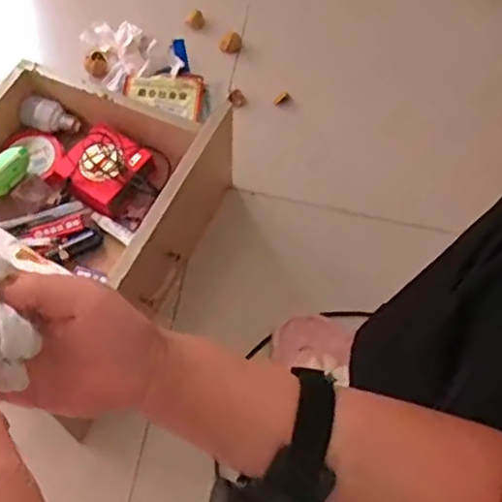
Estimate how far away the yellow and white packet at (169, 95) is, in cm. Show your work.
Edges: (128, 79), (204, 105)
Physical size: about 11.6 cm
Size in pixels = sqrt((204 - 128)^2 + (105 - 79)^2) = 80 px
Focal length: about 640 px
Depth = focal length * physical size / size in pixels = 640 * 11.6 / 80 = 92.8 cm
